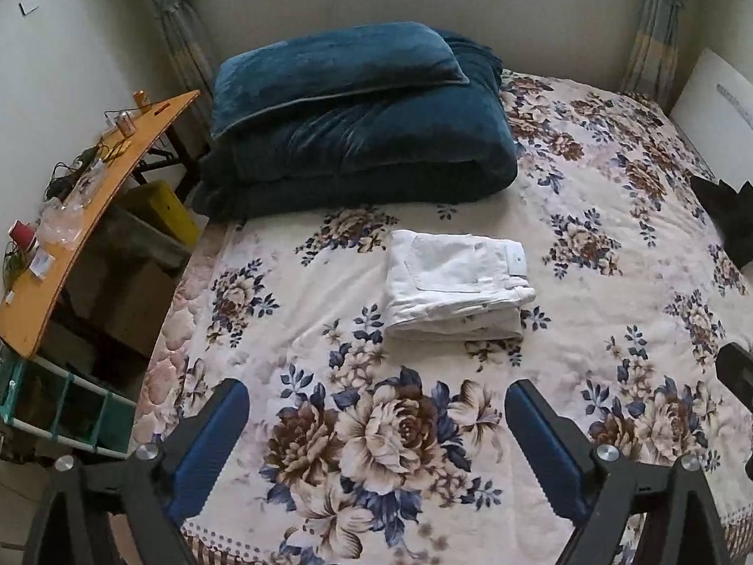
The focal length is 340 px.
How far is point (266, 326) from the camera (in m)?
0.667
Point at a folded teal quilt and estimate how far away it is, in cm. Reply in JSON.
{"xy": [362, 155], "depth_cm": 71.8}
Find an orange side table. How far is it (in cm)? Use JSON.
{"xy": [89, 221], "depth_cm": 71.5}
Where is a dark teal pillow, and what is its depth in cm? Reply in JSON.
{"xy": [335, 68], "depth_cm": 71.6}
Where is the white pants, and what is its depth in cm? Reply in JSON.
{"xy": [455, 289], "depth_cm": 59.6}
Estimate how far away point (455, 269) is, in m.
0.620
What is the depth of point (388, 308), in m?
0.604
